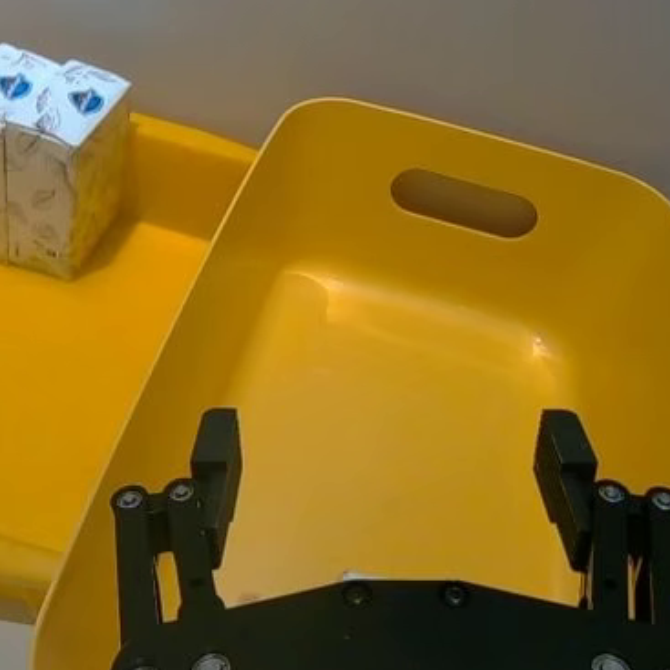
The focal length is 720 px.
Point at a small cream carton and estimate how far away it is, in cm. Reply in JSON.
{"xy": [70, 132], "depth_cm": 32.8}
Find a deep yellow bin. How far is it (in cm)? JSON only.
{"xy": [389, 347], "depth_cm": 41.0}
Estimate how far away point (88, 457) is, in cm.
33.3
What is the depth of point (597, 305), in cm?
39.6
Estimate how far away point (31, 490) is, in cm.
31.9
